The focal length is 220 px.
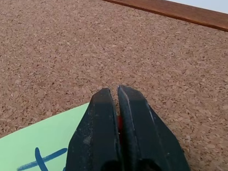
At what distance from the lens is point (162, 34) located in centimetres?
14.5

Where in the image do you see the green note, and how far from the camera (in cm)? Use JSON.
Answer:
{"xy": [24, 170], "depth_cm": 8.7}

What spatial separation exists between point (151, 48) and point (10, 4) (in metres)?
0.129

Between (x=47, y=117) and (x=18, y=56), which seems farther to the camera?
(x=18, y=56)

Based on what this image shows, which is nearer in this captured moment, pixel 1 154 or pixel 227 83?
pixel 1 154

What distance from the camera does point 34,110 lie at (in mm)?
106

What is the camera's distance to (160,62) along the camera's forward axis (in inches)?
5.03

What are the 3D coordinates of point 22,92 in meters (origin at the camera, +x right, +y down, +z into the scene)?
(-0.050, 0.004, 0.114)

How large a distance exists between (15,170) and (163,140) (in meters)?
0.062

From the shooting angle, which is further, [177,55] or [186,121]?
[177,55]

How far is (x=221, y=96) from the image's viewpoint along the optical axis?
0.112 m

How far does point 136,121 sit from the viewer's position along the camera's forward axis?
0.073 m

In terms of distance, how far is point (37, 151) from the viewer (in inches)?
3.65

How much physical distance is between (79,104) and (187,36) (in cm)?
8.5

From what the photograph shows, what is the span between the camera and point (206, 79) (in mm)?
119

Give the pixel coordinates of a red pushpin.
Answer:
[118, 123]

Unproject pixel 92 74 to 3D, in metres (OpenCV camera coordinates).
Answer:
(-0.012, -0.006, 0.122)

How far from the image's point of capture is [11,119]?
0.103 meters

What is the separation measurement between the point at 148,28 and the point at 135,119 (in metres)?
0.093
